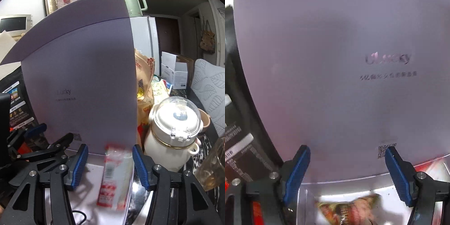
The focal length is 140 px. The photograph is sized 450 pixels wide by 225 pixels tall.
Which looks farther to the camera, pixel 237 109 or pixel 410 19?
pixel 237 109

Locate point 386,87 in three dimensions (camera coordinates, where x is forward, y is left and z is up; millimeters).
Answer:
(95, -35, 18)

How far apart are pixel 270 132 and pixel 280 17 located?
9.5cm

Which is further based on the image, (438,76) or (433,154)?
(433,154)

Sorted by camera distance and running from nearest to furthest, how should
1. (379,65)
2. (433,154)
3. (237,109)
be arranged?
(379,65)
(237,109)
(433,154)

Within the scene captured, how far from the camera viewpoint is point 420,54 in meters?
0.080

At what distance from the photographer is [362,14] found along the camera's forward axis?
0.069 meters

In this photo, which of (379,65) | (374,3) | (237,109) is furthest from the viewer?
(237,109)

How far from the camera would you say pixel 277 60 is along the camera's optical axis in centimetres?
8.4

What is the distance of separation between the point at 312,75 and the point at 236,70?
0.080 metres

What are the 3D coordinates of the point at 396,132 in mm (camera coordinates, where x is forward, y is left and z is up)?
(117, -53, -18)

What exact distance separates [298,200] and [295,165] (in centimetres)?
9.5

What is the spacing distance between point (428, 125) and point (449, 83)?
0.154ft

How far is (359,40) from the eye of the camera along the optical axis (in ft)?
0.256

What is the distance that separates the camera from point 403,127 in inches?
4.49

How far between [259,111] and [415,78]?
129mm

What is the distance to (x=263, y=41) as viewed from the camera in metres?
0.076

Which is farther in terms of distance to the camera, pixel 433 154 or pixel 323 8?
pixel 433 154

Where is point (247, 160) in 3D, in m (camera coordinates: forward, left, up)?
(0.129, 0.105, -0.055)

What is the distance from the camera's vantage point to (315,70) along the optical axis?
3.49 inches

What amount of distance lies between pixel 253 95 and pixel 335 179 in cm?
12.9

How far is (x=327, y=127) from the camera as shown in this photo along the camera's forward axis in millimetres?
113

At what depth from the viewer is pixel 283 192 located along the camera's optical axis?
6.3 centimetres
